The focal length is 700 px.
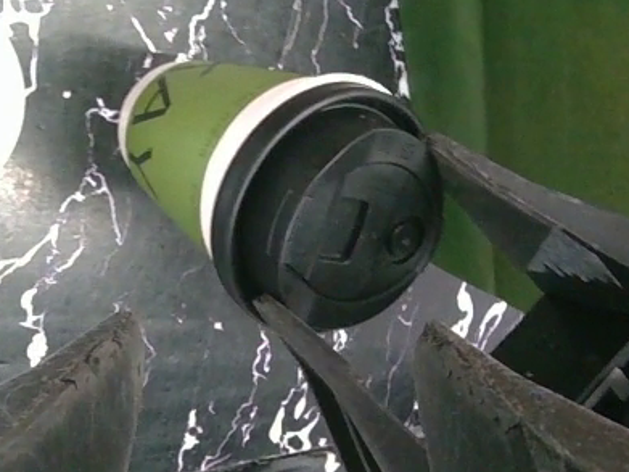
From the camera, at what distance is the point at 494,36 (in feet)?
1.065

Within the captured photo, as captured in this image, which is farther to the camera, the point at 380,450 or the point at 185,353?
the point at 185,353

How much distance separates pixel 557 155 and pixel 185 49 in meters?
0.177

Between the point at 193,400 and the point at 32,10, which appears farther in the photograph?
the point at 193,400

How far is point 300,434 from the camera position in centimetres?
45.4

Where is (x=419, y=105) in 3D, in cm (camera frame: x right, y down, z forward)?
(5.9, -7.4, 39.7)

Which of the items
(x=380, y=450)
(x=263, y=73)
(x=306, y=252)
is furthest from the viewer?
(x=263, y=73)

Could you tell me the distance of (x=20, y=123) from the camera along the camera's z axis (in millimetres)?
269

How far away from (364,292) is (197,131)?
0.259 feet

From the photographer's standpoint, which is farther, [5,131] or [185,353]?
[185,353]

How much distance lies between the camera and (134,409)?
0.132 metres

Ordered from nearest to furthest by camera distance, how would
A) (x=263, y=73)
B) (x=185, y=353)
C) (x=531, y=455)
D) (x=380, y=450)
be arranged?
(x=531, y=455), (x=380, y=450), (x=263, y=73), (x=185, y=353)

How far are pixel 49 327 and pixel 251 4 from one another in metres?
0.176

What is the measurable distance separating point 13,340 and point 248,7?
0.185 meters

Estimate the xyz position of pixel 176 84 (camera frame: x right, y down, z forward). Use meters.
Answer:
(-0.054, -0.059, 0.269)

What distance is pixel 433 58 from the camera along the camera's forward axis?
36.7 centimetres

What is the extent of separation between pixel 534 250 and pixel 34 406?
18.4cm

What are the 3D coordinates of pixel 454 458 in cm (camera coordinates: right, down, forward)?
(2.1, 3.3, 10.5)

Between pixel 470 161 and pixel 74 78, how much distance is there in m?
0.163

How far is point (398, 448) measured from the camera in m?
0.190

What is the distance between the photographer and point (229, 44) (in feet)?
1.046

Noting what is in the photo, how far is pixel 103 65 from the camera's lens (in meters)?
0.286

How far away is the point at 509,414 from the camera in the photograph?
8.8 cm
